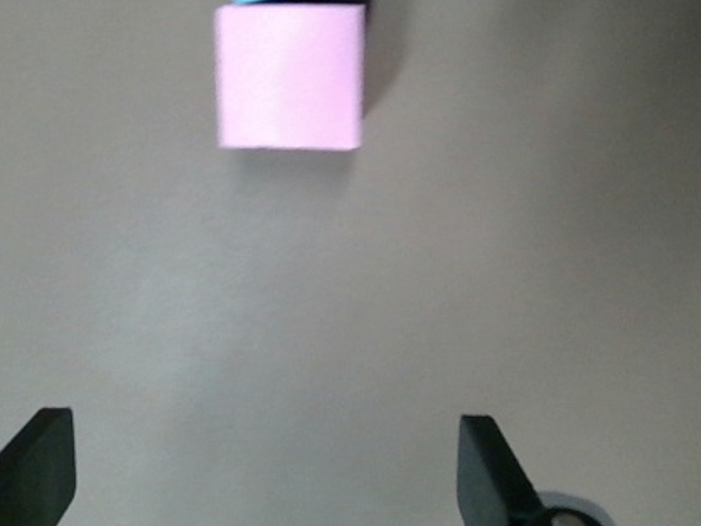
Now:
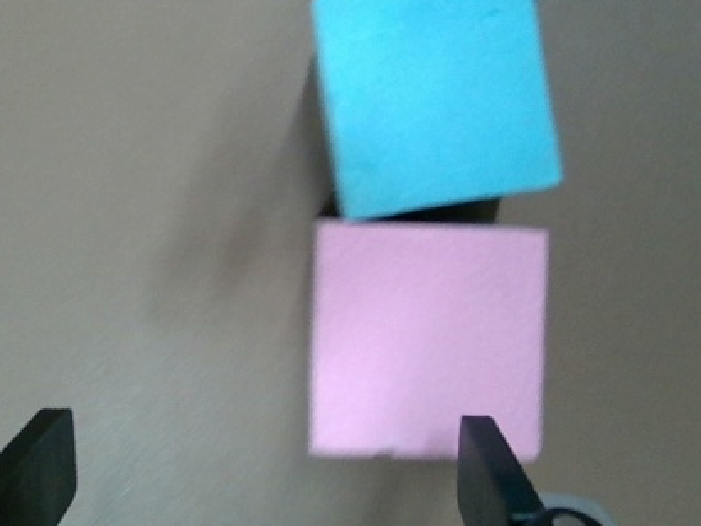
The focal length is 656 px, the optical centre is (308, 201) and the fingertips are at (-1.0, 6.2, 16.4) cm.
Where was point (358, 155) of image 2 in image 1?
out of view
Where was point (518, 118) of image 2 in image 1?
out of view
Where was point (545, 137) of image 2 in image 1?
out of view
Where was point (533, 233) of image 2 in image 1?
[352, 8]
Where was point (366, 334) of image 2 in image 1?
[249, 76]
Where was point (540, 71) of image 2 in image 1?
out of view
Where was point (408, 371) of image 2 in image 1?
[276, 98]
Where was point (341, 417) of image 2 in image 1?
[238, 127]
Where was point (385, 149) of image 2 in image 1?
out of view
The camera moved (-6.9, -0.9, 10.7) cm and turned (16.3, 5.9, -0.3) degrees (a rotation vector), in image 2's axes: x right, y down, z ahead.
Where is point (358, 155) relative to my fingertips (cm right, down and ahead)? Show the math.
Match in image 1: out of view, so can't triangulate
Depth ≈ 17.5 cm
Right of the camera = (x − centre x) × depth ÷ focal length = (358 − 308) × 17.5 ÷ 656 = 1.3 cm
Down from the camera = (y − centre y) × depth ÷ focal length = (155 − 201) × 17.5 ÷ 656 = -1.2 cm
Offset = (right, down, depth) − fingertips = (1.3, -1.2, 17.5) − (-1.0, 6.2, 16.4) = (2.3, -7.4, 1.1) cm
Between the fingers? no
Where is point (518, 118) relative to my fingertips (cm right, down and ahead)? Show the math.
Match in image 1: out of view, so can't triangulate
Depth ≈ 17.5 cm
Right of the camera = (x − centre x) × depth ÷ focal length = (518 − 308) × 17.5 ÷ 656 = 5.6 cm
Down from the camera = (y − centre y) × depth ÷ focal length = (118 − 201) × 17.5 ÷ 656 = -2.2 cm
Offset = (right, down, depth) − fingertips = (5.6, -2.2, 17.5) − (-1.0, 6.2, 16.4) = (6.6, -8.4, 1.1) cm
Between the fingers? no
